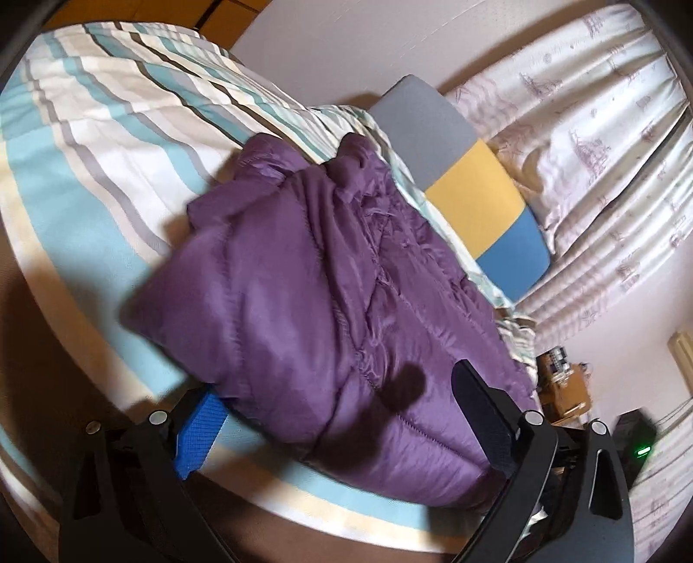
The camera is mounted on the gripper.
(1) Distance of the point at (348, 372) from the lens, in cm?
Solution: 9.5 centimetres
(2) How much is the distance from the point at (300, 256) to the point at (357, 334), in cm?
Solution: 3.8 centimetres
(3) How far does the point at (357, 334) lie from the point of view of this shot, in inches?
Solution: 4.0 inches
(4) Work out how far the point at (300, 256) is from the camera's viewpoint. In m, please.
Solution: 0.103 metres
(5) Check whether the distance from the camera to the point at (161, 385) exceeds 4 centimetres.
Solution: yes
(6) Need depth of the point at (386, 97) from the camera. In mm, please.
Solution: 813 millimetres
